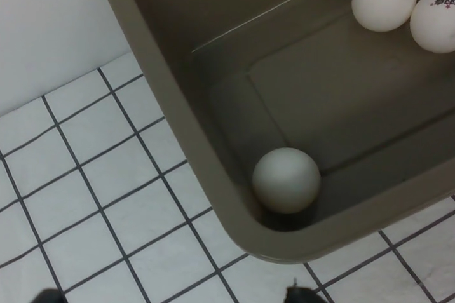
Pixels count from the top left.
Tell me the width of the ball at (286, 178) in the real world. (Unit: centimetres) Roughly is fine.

about 4 cm

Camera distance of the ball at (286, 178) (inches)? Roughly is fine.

about 14 in

